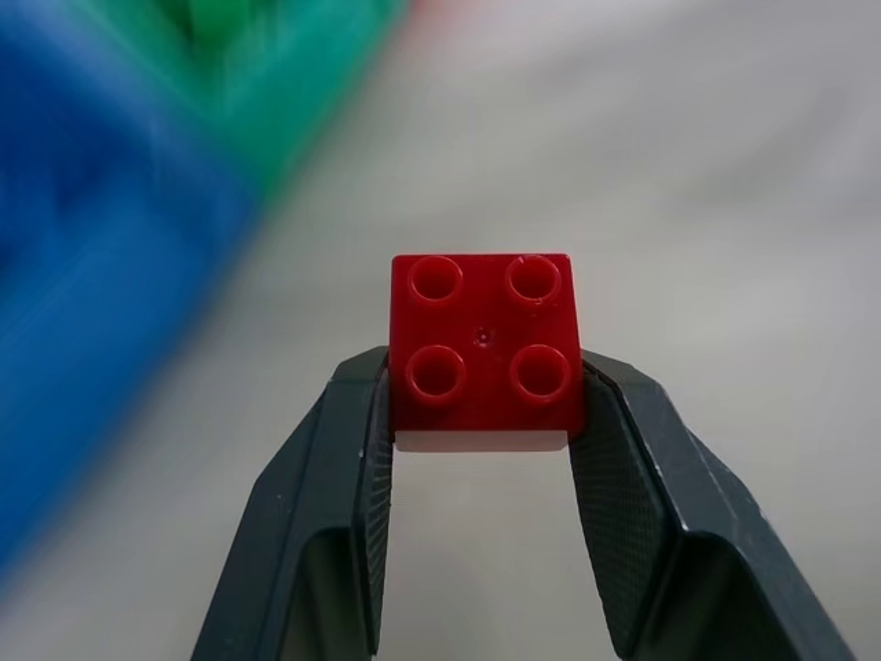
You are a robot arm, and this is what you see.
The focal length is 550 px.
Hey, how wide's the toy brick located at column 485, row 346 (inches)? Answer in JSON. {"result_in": 1.2}
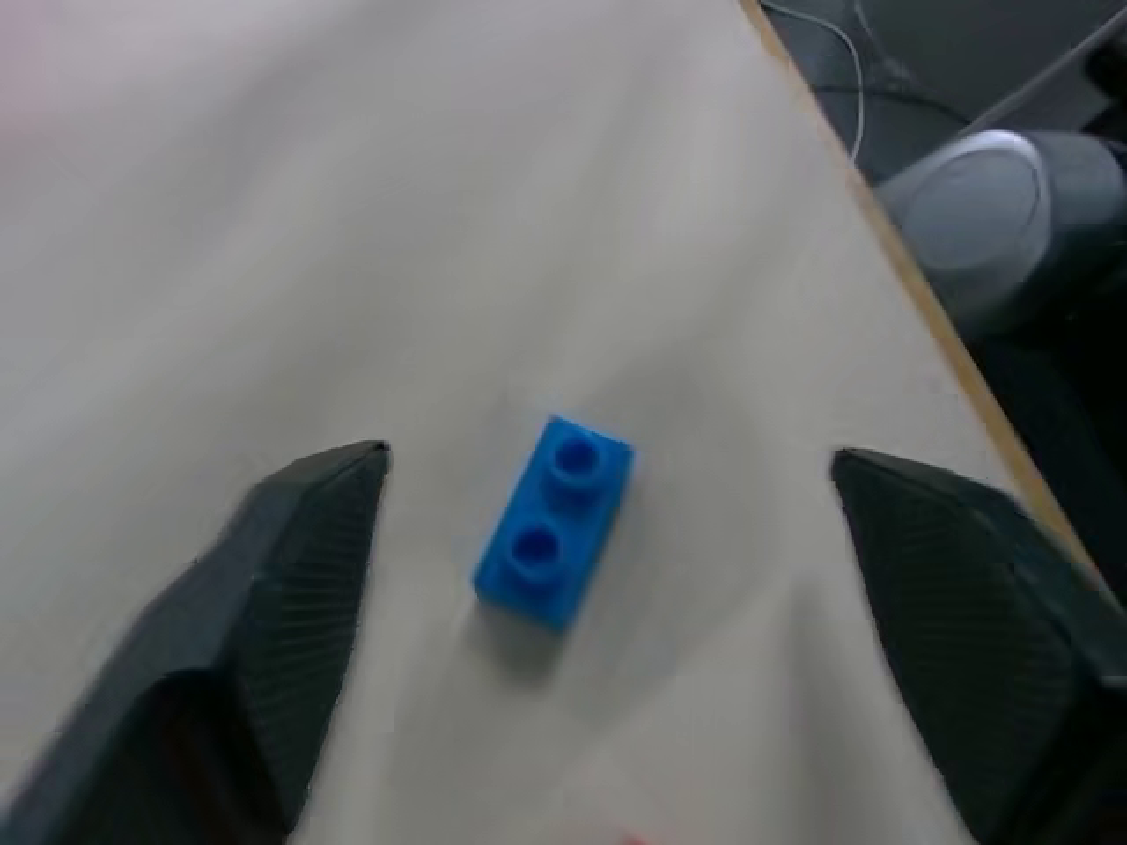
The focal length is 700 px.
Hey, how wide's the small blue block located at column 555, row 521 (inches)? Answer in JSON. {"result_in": 0.7}
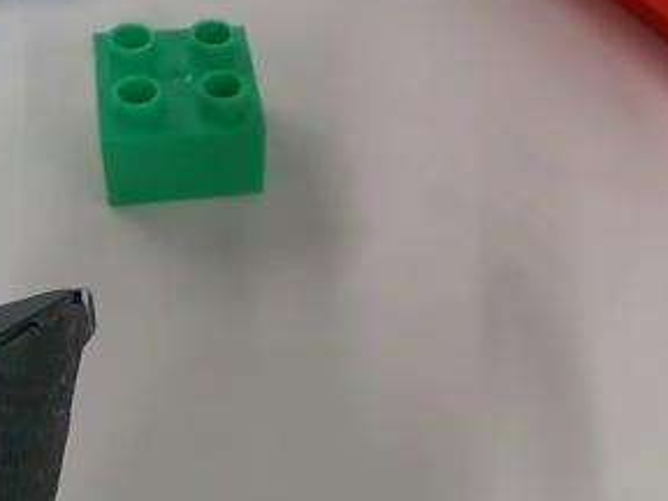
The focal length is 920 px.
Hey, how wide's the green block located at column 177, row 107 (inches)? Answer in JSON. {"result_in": 1.2}
